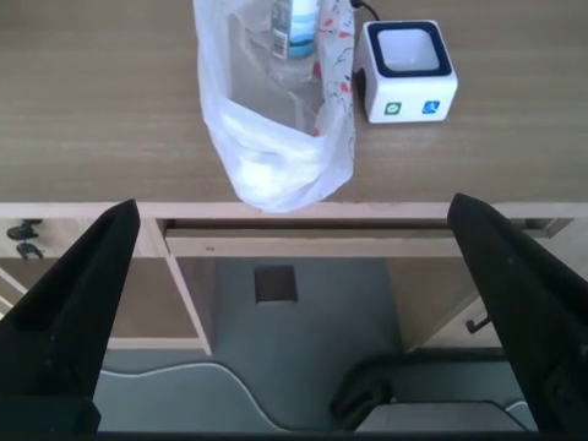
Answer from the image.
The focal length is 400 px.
Q: Which is more close to camera, the bag at (279, 135) or pixel (459, 363)?
A: Of the bag at (279, 135) and pixel (459, 363), the one in front from the camera's view is the bag at (279, 135).
Q: Could you estimate how much farther pixel (152, 226) is from the camera than pixel (47, 412) (centimeters)? A rough figure will do.
A: The depth gap between pixel (47, 412) and the farther pixel (152, 226) is 40 cm.
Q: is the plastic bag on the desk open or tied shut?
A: open at the top
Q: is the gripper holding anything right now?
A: no, there's nothing between its two black fingers.
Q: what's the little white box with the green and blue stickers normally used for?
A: it looks like a payment code scanner, used to scan qr codes from a phone when paying.
